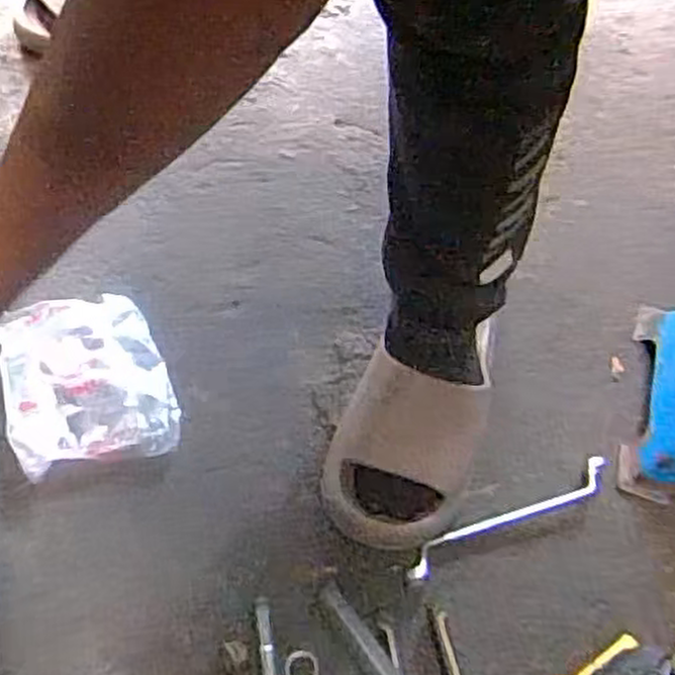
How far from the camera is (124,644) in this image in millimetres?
658

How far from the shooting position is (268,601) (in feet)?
2.177

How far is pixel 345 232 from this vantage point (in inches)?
33.15

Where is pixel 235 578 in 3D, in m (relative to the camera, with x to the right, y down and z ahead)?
(-0.090, 0.198, 0.673)

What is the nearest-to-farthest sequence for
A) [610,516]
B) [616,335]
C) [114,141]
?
[114,141] < [610,516] < [616,335]

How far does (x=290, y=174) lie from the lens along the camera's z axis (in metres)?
0.865

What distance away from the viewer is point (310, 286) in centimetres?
81.4

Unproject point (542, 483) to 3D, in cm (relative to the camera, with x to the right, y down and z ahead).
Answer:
(18.0, 12.5, 73.6)

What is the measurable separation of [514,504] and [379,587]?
0.150m

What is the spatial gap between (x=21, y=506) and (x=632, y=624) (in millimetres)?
520

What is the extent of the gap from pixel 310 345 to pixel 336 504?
0.164 metres

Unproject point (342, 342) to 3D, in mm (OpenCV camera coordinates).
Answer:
(0, -1, 780)

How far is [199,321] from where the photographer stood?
78.4 cm

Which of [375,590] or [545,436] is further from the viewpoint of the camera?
[545,436]

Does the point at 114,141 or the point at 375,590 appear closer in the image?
the point at 114,141

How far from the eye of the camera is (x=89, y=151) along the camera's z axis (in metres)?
0.288

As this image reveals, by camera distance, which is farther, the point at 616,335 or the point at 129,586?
the point at 616,335

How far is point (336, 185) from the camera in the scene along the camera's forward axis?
0.869 meters

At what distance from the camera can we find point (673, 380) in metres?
0.754

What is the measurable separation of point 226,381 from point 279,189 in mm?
242

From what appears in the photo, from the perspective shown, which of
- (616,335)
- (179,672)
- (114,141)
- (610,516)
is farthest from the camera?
(616,335)

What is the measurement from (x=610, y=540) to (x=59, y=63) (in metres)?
0.616

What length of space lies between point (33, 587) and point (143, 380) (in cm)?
19.7
